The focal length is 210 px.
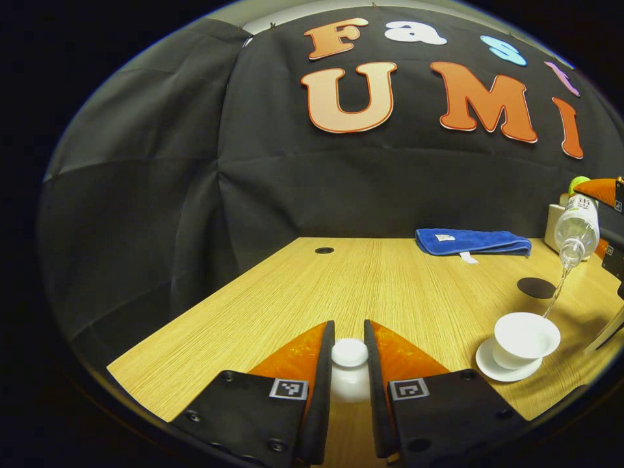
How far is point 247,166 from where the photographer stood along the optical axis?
70.0cm

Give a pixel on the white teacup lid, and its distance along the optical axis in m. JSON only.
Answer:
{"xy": [350, 353], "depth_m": 0.101}

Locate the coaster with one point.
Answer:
(535, 287)

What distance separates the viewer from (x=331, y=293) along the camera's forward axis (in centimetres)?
39.3

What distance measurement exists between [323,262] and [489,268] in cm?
44.8

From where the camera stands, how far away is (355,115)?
22.45 inches

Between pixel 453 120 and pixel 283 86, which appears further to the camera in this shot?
pixel 283 86

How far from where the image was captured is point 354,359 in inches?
3.79

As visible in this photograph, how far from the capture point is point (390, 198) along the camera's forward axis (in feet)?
2.11

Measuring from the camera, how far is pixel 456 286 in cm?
33.6

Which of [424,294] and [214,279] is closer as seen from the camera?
[424,294]

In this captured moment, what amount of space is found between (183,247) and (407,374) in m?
0.67

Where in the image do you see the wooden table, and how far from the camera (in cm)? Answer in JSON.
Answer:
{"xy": [346, 286], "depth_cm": 41.7}

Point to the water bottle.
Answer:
(577, 227)

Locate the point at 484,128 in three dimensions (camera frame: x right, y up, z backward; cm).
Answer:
(53.1, 40.4, -41.0)

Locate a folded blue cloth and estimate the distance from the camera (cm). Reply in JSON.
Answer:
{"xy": [472, 242], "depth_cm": 49.7}

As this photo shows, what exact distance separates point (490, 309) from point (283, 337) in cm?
34.4

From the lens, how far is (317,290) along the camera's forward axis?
40.8cm

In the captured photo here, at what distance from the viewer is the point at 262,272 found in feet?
1.70

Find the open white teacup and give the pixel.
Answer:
(524, 335)

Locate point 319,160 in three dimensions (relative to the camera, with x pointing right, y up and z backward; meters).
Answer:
(0.018, 0.281, -0.666)

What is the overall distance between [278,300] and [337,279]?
146 millimetres

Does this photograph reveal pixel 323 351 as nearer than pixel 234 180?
Yes
